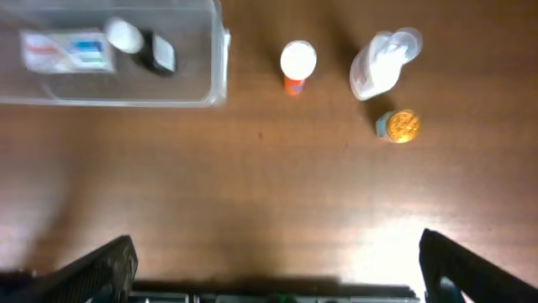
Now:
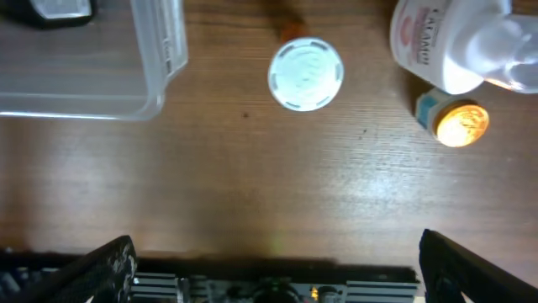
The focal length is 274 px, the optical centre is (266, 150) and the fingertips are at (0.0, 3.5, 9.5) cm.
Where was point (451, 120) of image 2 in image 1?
[395, 121]
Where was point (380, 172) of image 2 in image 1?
[362, 180]
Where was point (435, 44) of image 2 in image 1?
[365, 59]
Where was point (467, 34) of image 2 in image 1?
[378, 49]
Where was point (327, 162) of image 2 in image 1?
[320, 173]
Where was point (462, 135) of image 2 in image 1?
[406, 131]
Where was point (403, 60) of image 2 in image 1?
[358, 90]
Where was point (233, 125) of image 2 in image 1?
[251, 143]
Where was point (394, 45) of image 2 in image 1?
[353, 84]
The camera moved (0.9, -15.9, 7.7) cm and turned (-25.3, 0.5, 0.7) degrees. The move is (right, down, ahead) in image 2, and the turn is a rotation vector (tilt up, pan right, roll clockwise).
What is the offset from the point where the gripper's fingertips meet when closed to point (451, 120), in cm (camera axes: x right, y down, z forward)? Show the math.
In image 1: (395, 121)
Lens distortion: small
With the camera's turn undone = (395, 121) rotated by (25.3, -0.5, -0.7) degrees = (412, -18)
Parallax in y = -18 - 120 = -138 px
Pixels from centre = -18 - 150 = -168 px
Depth = (focal length × move down - pixels from centre × move ahead) / parallax = (274 × (-15.9) - (-168) × 7.7) / (-138) = (-4356.6 - (-1293.6)) / (-138) = -3063 / (-138) = 22.2 cm
Right of the camera ≈ 15.2 cm
Down from the camera ≈ -2.4 cm
Offset = (right, down, depth) - fingertips = (15.2, -2.4, 22.2) - (0.0, 3.5, 9.5) = (15.2, -5.9, 12.7) cm
Would the fingertips close on that exact spot? no
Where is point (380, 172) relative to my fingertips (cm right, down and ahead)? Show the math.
In image 1: (362, 180)
Lens distortion: small
With the camera's turn undone = (362, 180) rotated by (25.3, -0.5, -0.7) degrees = (364, 54)
Parallax in y = 54 - 172 = -118 px
Pixels from centre = 54 - 150 = -96 px
Depth = (focal length × move down - pixels from centre × move ahead) / parallax = (274 × (-15.9) - (-96) × 7.7) / (-118) = (-4356.6 - (-739.2)) / (-118) = -3617.4 / (-118) = 30.7 cm
Right of the camera = (x - centre x) × depth / focal length = (380 - 266) × 30.7 / 274 = 12.8 cm
Down from the camera = (y - centre y) × depth / focal length = (172 - 150) × 30.7 / 274 = 2.5 cm
Offset = (right, down, depth) - fingertips = (12.8, 2.5, 30.7) - (0.0, 3.5, 9.5) = (12.8, -1.0, 21.2) cm
Would the fingertips close on that exact spot? no
